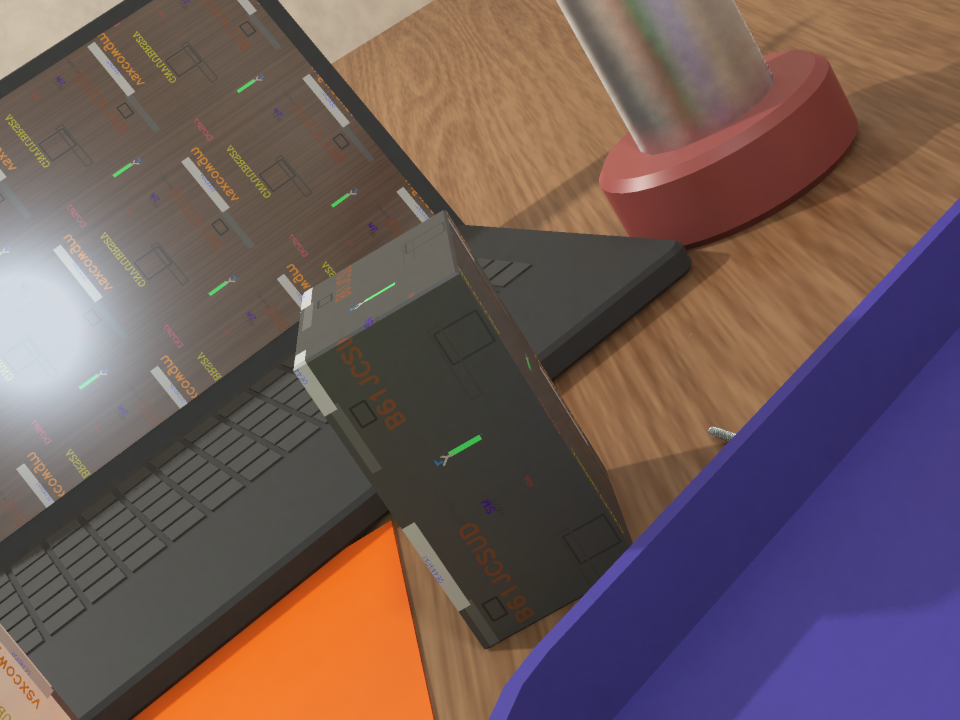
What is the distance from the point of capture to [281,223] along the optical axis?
2.451 feet

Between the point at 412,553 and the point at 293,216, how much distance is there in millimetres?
289

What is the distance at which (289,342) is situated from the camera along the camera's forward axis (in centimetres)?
73.4

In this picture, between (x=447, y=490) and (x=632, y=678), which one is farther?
(x=447, y=490)

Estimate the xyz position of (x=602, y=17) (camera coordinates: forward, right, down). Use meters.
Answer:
(0.579, 0.047, -0.130)

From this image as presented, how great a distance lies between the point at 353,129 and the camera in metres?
0.77

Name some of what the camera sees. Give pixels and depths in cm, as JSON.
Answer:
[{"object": "box", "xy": [460, 430], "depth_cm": 40.0}]

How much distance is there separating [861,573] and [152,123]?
49.5 centimetres

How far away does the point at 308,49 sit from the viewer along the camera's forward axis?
77.2 centimetres

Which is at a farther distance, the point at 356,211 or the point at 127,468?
the point at 356,211

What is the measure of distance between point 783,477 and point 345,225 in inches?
15.77

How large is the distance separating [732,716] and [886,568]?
2.02 inches

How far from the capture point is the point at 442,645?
0.44 meters

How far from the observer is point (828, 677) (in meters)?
0.33

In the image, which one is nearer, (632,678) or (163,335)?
(632,678)

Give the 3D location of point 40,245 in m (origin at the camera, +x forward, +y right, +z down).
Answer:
(0.725, -0.209, -0.054)

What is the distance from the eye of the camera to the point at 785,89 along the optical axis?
58.9 cm

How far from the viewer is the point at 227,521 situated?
58.1 cm
